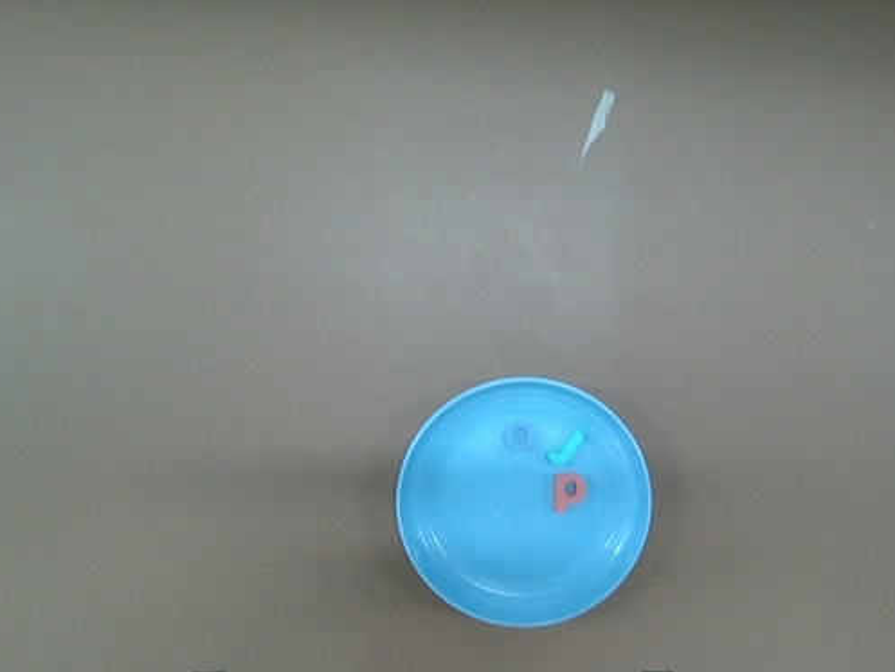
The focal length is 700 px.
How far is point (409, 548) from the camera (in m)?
0.543
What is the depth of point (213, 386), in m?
0.553
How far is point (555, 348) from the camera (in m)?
0.549
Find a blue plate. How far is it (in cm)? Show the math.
Position in the image: (524, 483)
Edges: (435, 590), (614, 412)
Apparent size = √((614 - 435)² + (590 - 412)²) = 252 px
Actual size ≈ 19.7 cm
Depth = focal length × actual size / apparent size = 700 × 19.7 / 252 = 54.7 cm
